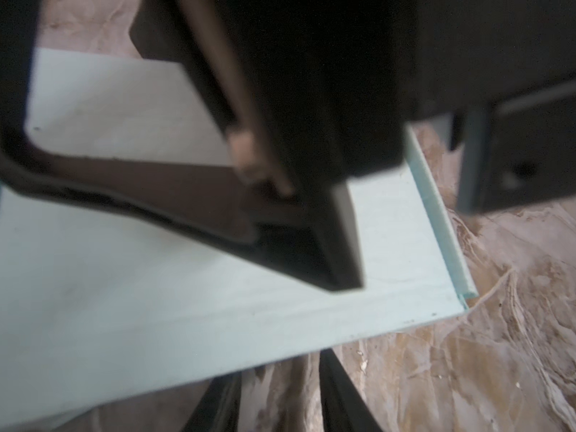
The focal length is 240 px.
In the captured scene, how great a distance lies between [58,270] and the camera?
70 mm

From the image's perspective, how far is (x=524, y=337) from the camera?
14.5 cm

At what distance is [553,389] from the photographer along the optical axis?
5.41 inches

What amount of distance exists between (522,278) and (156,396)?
0.22m

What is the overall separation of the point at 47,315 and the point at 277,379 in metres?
0.08

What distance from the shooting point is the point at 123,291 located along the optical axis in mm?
72

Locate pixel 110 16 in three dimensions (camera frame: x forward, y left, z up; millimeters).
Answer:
(151, 110, 114)

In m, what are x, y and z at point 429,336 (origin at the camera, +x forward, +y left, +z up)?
(0.128, -0.074, -0.060)

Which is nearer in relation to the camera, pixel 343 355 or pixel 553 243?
pixel 343 355

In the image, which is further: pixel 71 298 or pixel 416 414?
pixel 416 414

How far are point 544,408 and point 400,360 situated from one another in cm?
8.9

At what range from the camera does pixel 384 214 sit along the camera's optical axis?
0.11 meters

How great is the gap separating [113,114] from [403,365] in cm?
15.8

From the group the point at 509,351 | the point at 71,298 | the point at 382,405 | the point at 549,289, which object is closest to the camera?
the point at 71,298

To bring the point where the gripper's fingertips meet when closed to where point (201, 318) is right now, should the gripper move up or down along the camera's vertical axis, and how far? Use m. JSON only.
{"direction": "up", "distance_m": 0.024}

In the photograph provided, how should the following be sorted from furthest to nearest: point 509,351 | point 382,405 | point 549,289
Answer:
1. point 549,289
2. point 509,351
3. point 382,405

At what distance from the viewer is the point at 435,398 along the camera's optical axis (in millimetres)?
116

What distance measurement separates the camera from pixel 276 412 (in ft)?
0.31

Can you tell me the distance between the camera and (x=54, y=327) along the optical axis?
66mm

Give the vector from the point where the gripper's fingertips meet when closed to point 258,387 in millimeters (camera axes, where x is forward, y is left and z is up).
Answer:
(6, 8, -11)

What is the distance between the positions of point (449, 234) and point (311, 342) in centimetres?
8.3

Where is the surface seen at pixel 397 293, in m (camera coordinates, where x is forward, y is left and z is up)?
(0.099, -0.044, -0.030)

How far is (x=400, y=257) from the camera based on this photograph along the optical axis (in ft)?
0.35

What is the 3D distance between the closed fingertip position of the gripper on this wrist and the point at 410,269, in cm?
6.7

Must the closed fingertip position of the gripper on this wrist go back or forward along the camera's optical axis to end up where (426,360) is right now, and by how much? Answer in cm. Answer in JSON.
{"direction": "forward", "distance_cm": 3.1}

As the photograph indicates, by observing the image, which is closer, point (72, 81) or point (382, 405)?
point (72, 81)
